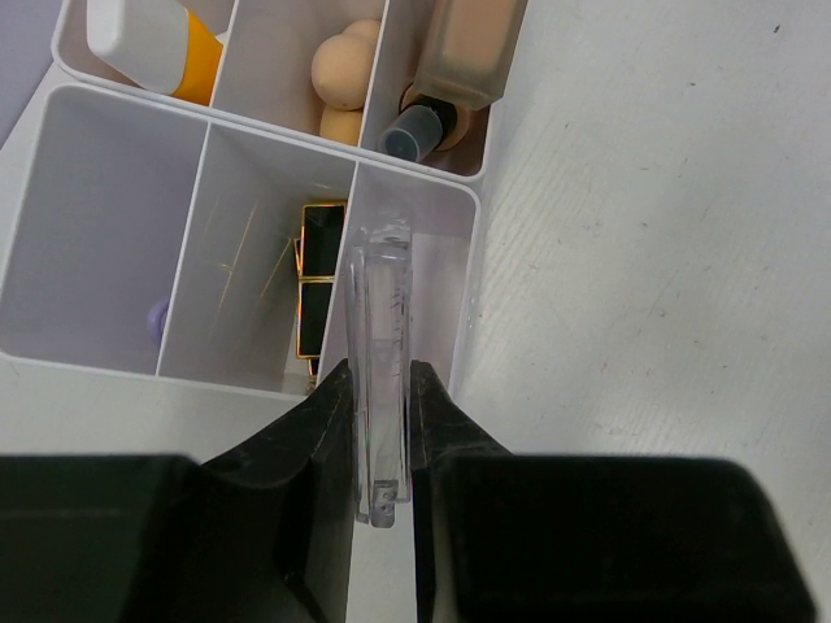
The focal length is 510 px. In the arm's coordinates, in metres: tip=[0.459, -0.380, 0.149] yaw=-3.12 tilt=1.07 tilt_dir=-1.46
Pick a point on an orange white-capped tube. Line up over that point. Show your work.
Orange white-capped tube: pixel (153, 42)
Spot straight below the gripper: (433, 389)
Offset right in the image ≈ -0.078 m
Offset up in the image ≈ 0.109 m
Image right, in the arm's axes = (cos(yaw), sin(yaw)) = (cos(-3.12), sin(-3.12)) = (-1.000, -0.022)
Image up, in the arm's axes = (-sin(yaw), cos(yaw)) = (0.022, -1.000)
Move = offset right · image right + offset up · image up = -0.078 · (-1.000, -0.022) + 0.109 · (0.022, -1.000) = (0.080, -0.107) m
Goal = tip + move = (0.459, -0.380) + (0.080, -0.107) = (0.539, -0.487) m
Distance to move = √(0.080² + (-0.107)²) = 0.134 m
Lined up before the move (within 0.02 m)? 0.134 ≥ 0.02, so no
